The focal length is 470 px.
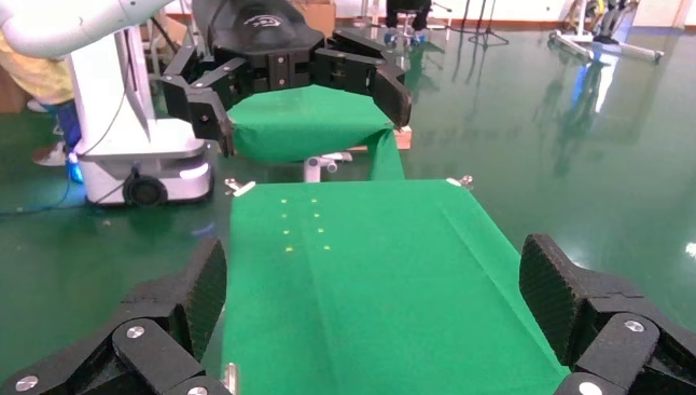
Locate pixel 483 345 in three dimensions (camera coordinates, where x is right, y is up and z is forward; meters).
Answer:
(0.193, -0.212, 0.661)

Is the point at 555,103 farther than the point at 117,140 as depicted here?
Yes

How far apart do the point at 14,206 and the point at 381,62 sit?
1986 millimetres

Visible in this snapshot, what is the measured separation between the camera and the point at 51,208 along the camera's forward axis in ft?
5.819

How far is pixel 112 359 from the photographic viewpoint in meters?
0.098

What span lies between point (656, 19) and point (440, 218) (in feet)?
15.821

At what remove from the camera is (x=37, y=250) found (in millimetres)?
1553

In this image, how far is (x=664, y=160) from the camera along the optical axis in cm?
230.1

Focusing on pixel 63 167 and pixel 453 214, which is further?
pixel 63 167

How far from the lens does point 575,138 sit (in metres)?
2.501

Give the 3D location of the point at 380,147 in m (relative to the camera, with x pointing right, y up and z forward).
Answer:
(0.098, 0.149, 1.428)

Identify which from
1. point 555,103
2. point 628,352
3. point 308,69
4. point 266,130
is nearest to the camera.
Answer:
point 628,352

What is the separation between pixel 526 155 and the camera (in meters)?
2.339

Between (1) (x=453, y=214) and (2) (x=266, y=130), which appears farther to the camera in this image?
(2) (x=266, y=130)

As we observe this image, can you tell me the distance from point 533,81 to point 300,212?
2821 millimetres

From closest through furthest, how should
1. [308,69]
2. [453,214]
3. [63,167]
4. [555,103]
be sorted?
[308,69] < [453,214] < [63,167] < [555,103]

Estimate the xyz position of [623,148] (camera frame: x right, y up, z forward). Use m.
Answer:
(1.402, 0.248, 2.405)

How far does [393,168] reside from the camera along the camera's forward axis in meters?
1.378

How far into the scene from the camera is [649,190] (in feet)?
6.774

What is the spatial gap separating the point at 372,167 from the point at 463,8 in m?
3.360

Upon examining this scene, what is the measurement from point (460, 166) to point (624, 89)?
5.632 ft

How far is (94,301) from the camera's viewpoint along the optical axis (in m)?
1.355

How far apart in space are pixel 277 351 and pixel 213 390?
1.973 ft
